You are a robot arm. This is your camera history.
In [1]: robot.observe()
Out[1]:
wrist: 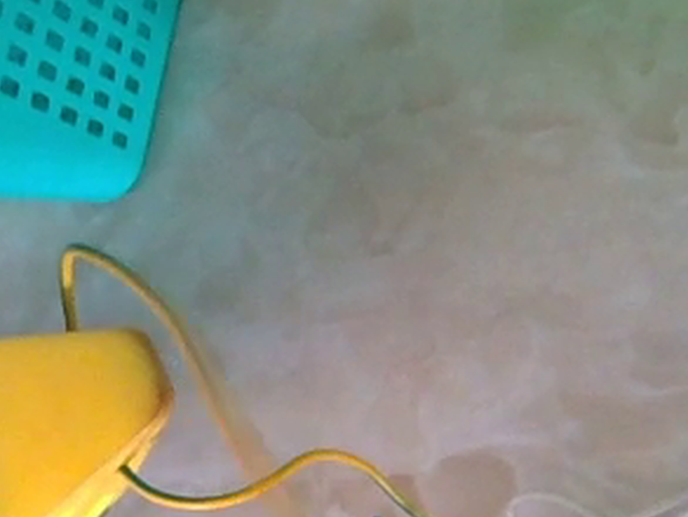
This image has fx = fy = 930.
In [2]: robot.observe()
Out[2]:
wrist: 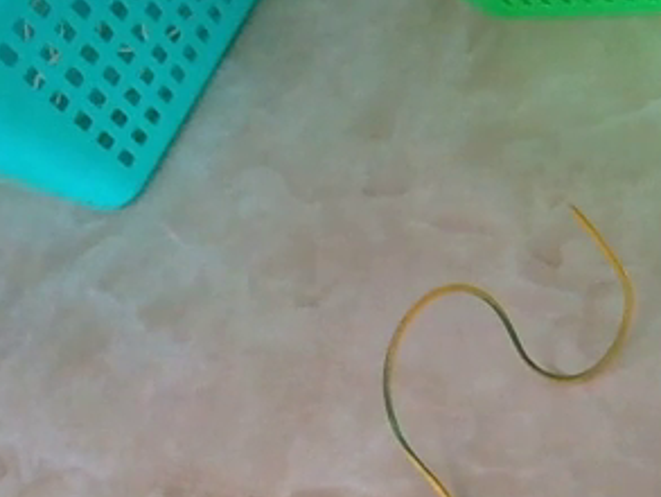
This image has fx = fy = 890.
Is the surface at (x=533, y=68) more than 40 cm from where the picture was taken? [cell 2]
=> nope
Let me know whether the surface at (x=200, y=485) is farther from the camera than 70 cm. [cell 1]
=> nope
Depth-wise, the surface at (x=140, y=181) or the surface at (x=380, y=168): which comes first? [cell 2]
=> the surface at (x=380, y=168)
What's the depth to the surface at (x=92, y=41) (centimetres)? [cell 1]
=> approx. 31.6 cm
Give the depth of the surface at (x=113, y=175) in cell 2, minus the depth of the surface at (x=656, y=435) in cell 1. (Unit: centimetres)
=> 15.4 cm
